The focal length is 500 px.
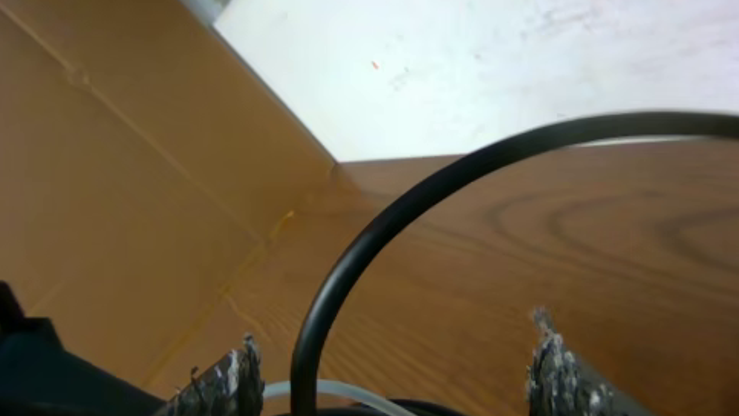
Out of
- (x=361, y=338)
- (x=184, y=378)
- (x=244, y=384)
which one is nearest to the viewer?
(x=244, y=384)

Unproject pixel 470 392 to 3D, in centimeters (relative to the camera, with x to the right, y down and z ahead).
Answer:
(8.1, 14.7, 39.3)

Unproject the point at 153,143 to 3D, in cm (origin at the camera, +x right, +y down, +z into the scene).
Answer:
(-37.2, -11.2, 86.4)

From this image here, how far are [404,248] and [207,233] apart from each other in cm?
45.2

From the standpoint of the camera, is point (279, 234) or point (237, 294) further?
point (279, 234)

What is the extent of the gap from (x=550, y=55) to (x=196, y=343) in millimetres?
705

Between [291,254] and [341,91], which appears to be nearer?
[341,91]

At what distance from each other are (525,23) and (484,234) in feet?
0.701

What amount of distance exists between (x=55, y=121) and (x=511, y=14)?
2.349ft

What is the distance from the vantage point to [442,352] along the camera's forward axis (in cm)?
44.6

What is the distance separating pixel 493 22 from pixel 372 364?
356 mm

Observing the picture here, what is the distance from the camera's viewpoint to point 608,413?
6.5 cm

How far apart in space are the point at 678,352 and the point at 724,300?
46 mm

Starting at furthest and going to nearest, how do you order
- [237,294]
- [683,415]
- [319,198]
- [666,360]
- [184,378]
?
[319,198] → [237,294] → [184,378] → [666,360] → [683,415]

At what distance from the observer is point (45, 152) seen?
0.789 m

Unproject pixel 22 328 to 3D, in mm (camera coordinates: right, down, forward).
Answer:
(-112, 39, 161)

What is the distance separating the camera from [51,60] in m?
0.787

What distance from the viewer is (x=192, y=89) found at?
2.919 feet

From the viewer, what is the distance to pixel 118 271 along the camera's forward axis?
0.846 meters

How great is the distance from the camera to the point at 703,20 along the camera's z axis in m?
0.345

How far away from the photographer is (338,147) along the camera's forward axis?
3.190ft

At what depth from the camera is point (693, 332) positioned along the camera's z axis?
12.22 inches

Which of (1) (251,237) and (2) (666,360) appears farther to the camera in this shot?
(1) (251,237)
